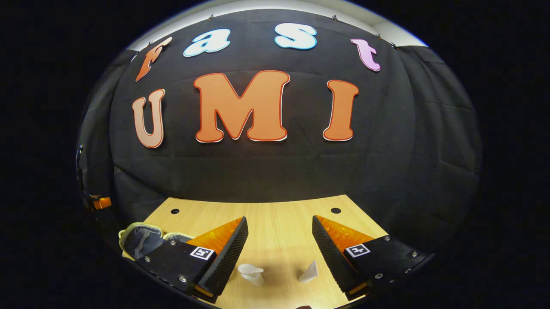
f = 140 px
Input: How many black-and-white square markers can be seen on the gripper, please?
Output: Two markers.
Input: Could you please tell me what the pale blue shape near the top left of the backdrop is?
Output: It is a decorative letter "a".
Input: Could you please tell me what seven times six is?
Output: Forty-two.
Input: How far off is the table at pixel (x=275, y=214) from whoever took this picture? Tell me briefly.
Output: The depth at the table at pixel (x=275, y=214) is 59.1 centimeters.
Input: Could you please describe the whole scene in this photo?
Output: A fisheye view shows a light wooden table in front of a dark fabric backdrop decorated with large colourful letters. Two gripper fingers with orange sides and black-and-white square markers reach in from the bottom, with a couple of small white objects on the table between them.
